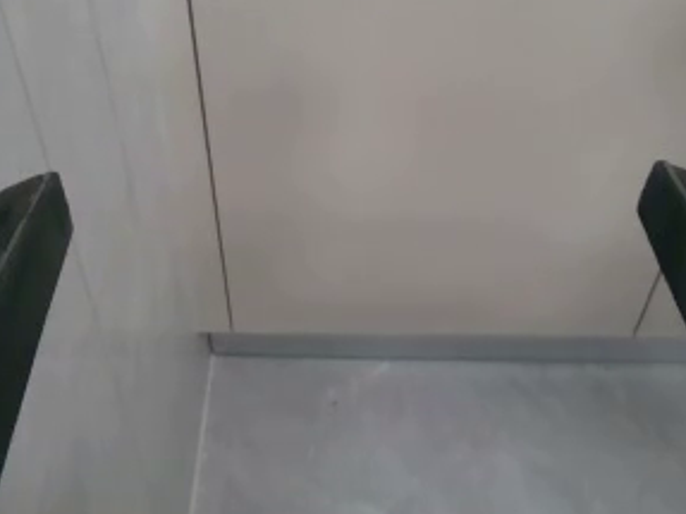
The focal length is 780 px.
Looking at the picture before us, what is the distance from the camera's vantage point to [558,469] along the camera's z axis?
804 mm

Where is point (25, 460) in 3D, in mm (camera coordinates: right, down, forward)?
(-135, 86, 329)

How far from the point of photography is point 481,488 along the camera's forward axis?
31.06 inches

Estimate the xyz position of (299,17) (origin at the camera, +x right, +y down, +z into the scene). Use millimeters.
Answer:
(-29, -162, 525)

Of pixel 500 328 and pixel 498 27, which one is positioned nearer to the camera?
pixel 498 27

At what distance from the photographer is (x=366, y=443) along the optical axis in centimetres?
81.7

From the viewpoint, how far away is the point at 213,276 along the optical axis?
71.1 centimetres

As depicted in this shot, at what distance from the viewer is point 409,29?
21.05 inches

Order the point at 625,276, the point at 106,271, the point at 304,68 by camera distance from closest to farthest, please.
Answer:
the point at 106,271, the point at 304,68, the point at 625,276

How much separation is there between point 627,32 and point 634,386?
461 millimetres

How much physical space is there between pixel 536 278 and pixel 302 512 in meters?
0.315

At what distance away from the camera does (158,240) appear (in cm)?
57.1

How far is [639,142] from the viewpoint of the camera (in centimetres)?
61.6

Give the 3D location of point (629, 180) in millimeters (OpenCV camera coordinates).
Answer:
(231, -63, 646)

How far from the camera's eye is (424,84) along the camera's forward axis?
22.40 inches

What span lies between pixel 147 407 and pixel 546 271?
1.231 feet

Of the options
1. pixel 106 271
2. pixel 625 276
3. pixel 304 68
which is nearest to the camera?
pixel 106 271

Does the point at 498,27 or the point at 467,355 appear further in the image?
the point at 467,355

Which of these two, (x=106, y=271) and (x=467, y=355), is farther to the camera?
(x=467, y=355)

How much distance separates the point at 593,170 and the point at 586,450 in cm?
32.6

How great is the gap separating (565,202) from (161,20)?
0.355 metres

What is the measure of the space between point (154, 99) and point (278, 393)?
402 millimetres

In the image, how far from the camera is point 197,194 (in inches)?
25.03
